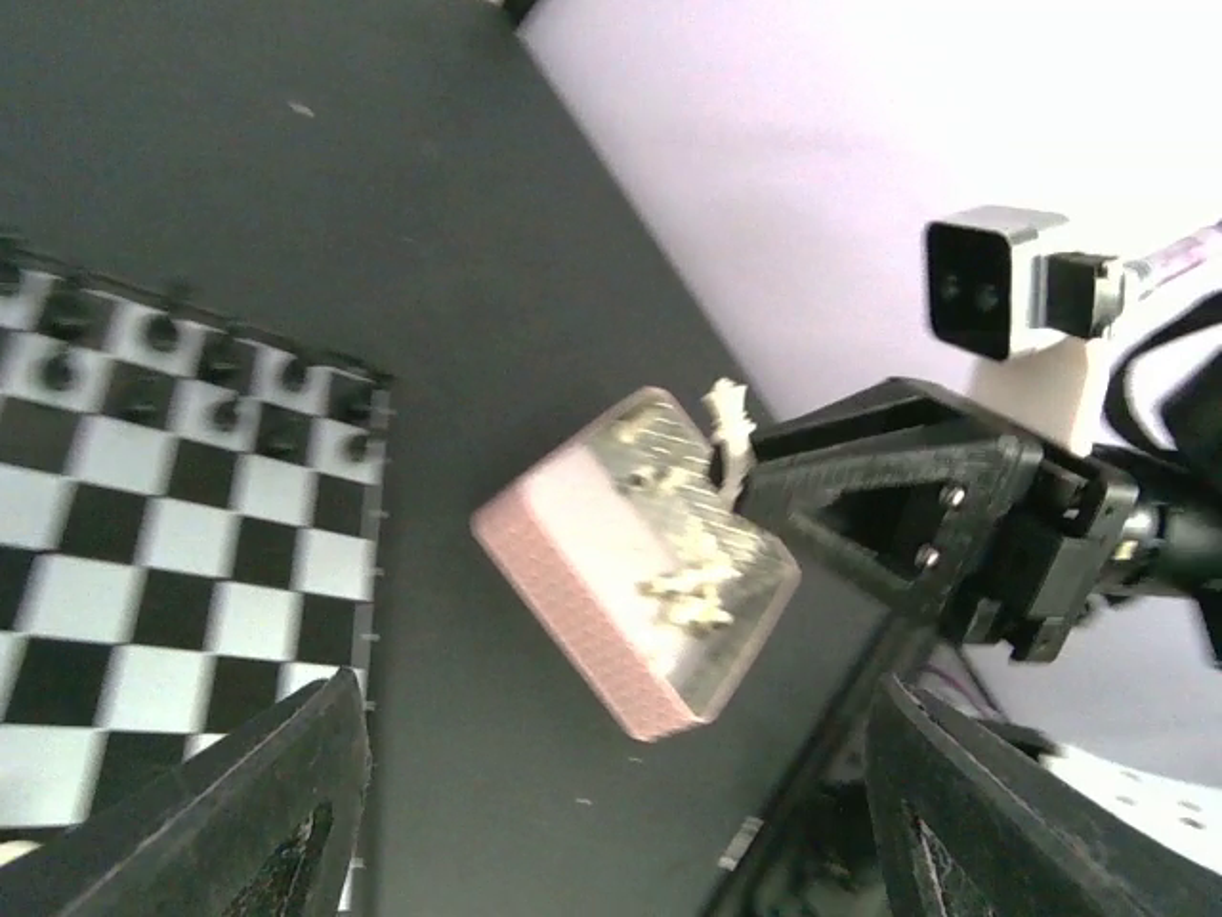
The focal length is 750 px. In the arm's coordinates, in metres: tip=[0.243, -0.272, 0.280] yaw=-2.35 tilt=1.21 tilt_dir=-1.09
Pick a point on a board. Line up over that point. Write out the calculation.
Board: pixel (193, 463)
Spot straight below the gripper: (147, 909)
Gap right in the picture ≈ -0.045 m (as if seen from straight overhead; perspective puts the point's pixel right of the landing spot)
Gap up in the picture ≈ 0.168 m
Picture right, in the arm's axes = (cos(yaw), sin(yaw)) = (cos(-2.35), sin(-2.35)) = (-0.703, -0.711)
Picture up, in the arm's axes = (-sin(yaw), cos(yaw)) = (0.711, -0.703)
Move = gap right · picture right + gap up · picture up = -0.045 · (-0.703, -0.711) + 0.168 · (0.711, -0.703) = (0.151, -0.086) m
Goal = tip + move = (0.243, -0.272) + (0.151, -0.086) = (0.394, -0.358) m
Length of the move = √(0.151² + (-0.086)²) = 0.174 m
Already lined up (within 0.02 m)? 0.174 ≥ 0.02, so no
